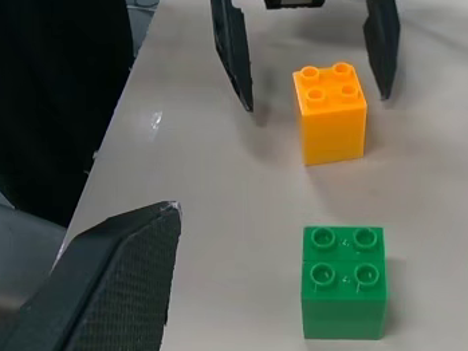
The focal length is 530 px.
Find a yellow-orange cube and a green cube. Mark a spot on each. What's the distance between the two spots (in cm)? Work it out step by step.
Yellow-orange cube: at (330, 102), depth ~ 23.5 cm
Green cube: at (345, 290), depth ~ 18.1 cm
Offset in the image plane ~ 7.0 cm
Depth offset = 23.5 - 18.1 = 5.4 cm
Straight-line distance = sqrt(offset in the image plane**2 + depth offset**2) = sqrt(7.0**2 + 5.4**2) = 8.8 cm
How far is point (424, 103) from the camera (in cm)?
28.3
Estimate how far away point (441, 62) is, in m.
0.30
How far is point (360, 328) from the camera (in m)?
0.19
